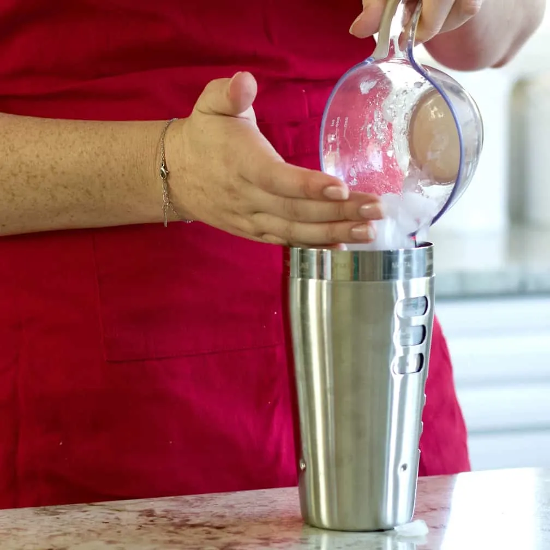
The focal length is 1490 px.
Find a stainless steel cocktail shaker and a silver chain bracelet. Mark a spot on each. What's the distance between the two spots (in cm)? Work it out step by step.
Stainless steel cocktail shaker: at (359, 382), depth: about 85.4 cm
Silver chain bracelet: at (165, 178), depth: about 97.2 cm
Offset in the image plane: about 17.3 cm
Depth offset = 97.2 - 85.4 = 11.8 cm
Straight-line distance = sqrt(offset in the image plane^2 + depth offset^2) = sqrt(17.3^2 + 11.8^2) = 20.9 cm
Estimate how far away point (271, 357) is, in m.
1.045
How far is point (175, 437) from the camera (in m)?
1.032
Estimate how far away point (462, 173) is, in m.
0.889
